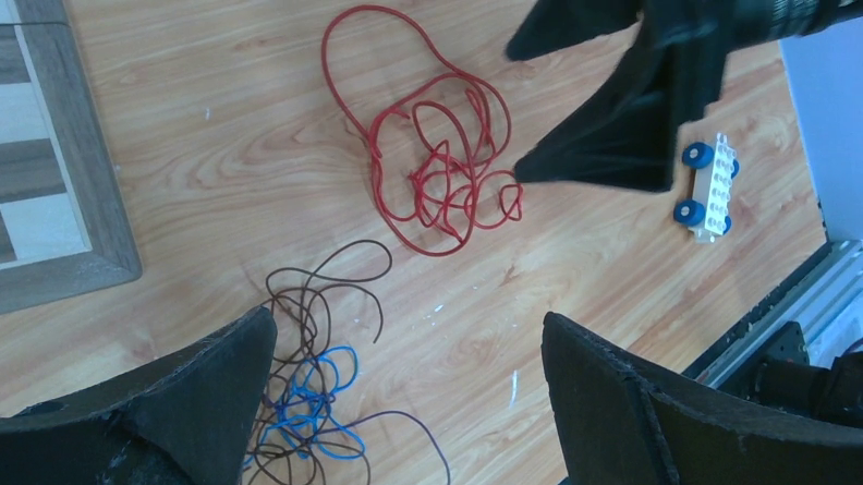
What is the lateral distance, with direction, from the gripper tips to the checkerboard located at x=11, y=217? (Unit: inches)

8.1 inches left, more or less.

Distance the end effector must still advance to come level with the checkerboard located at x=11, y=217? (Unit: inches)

The checkerboard located at x=11, y=217: 3.6 inches.

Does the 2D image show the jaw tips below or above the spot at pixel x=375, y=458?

In the 2D image, the jaw tips are above the spot at pixel x=375, y=458.

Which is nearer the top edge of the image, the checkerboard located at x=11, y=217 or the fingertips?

The checkerboard located at x=11, y=217 is nearer the top of the image than the fingertips.

